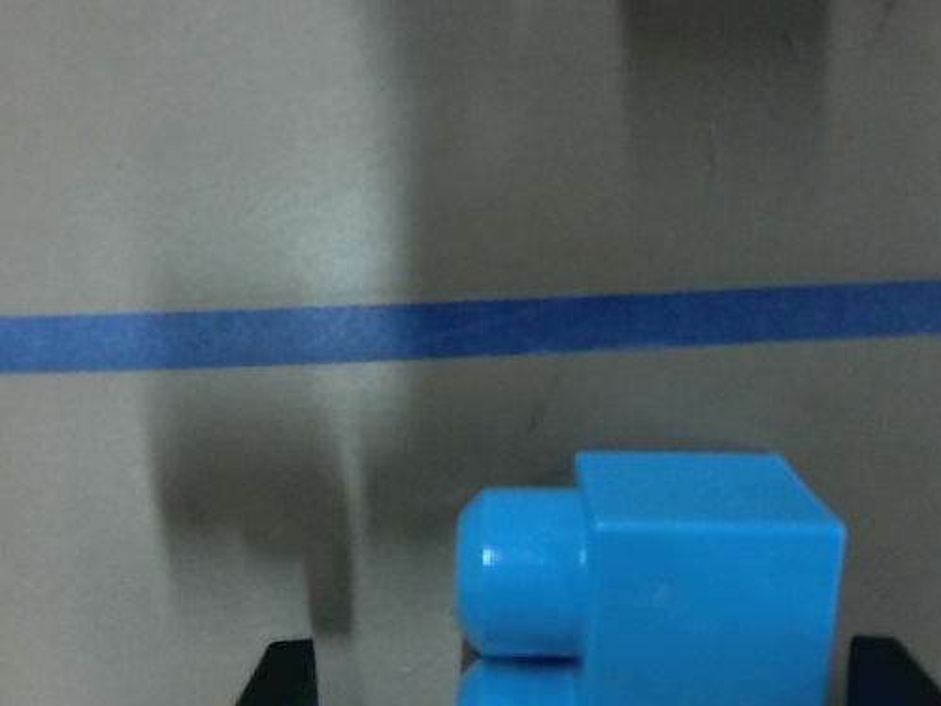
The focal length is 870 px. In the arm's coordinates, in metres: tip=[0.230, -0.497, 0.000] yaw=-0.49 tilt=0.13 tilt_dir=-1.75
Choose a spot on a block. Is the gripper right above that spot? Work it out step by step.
Block: pixel (664, 635)
Spot straight below the gripper: (585, 648)
Gap right in the picture ≈ 0.007 m
Gap up in the picture ≈ 0.022 m
Picture right, in the arm's axes = (cos(yaw), sin(yaw)) = (cos(-0.49), sin(-0.49)) = (0.882, -0.471)
Picture up, in the arm's axes = (-sin(yaw), cos(yaw)) = (0.471, 0.882)
Move = gap right × picture right + gap up × picture up = 0.007 × (0.882, -0.471) + 0.022 × (0.471, 0.882) = (0.017, 0.016) m
Goal = tip + move = (0.230, -0.497) + (0.017, 0.016) = (0.247, -0.481) m
Length of the move = √(0.017² + 0.016²) = 0.023 m
Lined up (within 0.02 m)? 0.023 ≥ 0.02, so no
